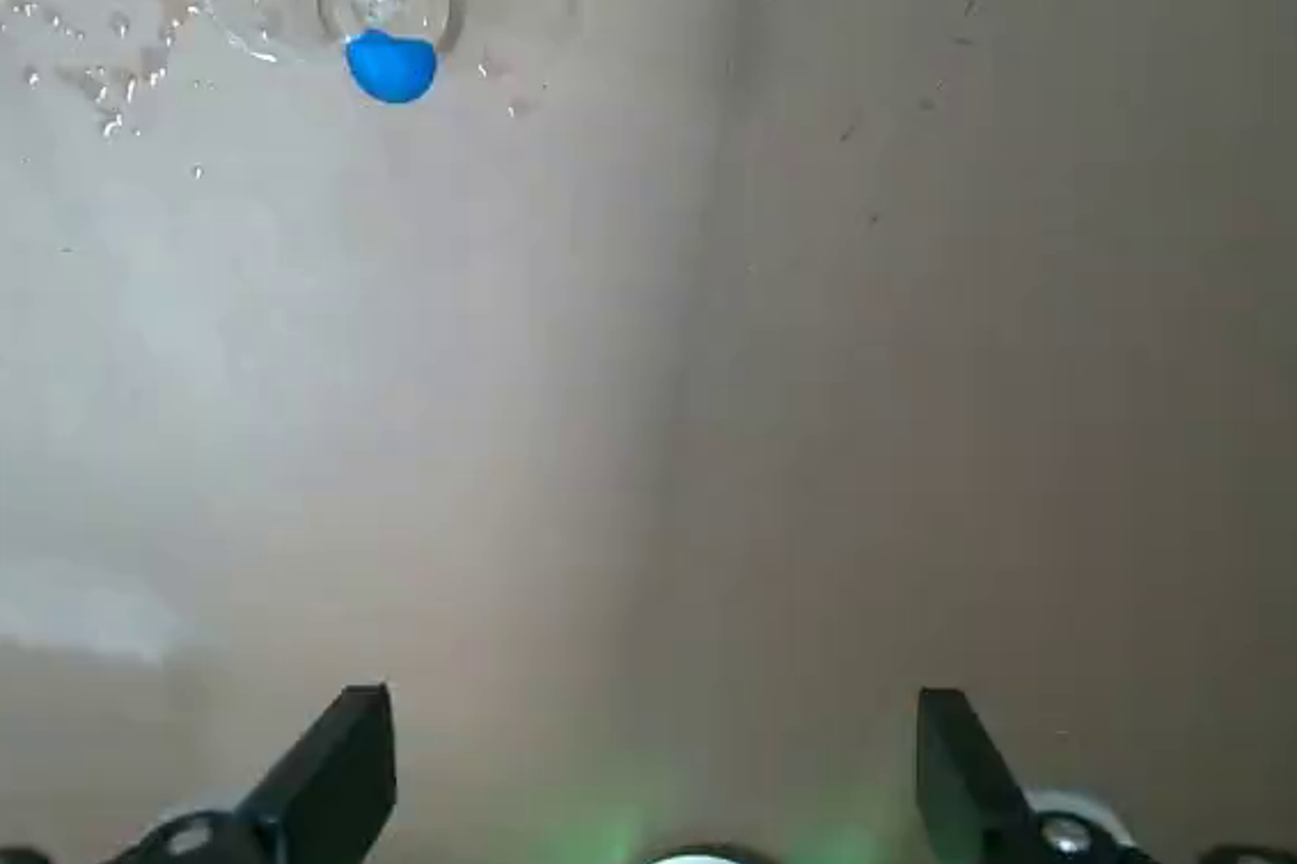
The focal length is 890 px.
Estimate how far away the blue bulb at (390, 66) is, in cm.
35.8
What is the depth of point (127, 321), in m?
0.605
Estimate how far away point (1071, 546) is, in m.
0.614
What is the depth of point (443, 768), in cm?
68.4
